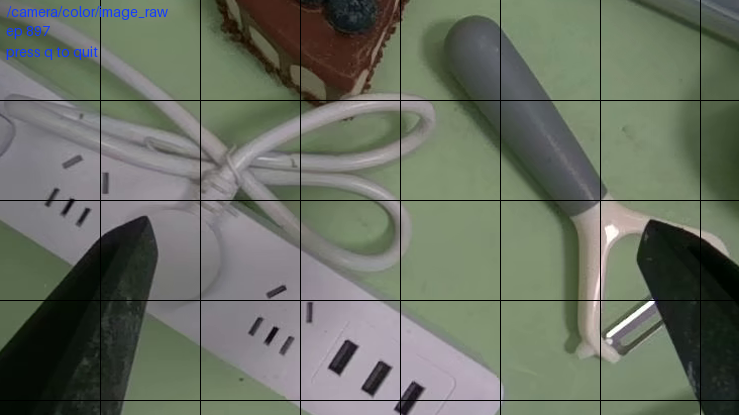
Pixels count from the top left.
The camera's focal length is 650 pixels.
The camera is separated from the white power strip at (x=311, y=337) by 22.8 centimeters.
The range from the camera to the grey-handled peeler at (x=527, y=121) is 24.8 centimeters.
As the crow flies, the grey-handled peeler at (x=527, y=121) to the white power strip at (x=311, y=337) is 11.3 centimeters.
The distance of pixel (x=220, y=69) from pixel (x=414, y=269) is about 11.1 centimeters.
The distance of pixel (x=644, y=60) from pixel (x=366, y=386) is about 17.0 centimeters.
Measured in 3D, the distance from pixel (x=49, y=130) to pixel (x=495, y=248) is 17.1 centimeters.
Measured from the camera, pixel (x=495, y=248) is 26.3 centimeters away.
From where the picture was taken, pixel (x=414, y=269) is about 26.2 centimeters away.
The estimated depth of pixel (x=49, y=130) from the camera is 22.5 centimeters.
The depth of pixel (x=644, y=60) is 26.8 centimeters.
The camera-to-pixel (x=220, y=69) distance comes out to 26.1 centimeters.
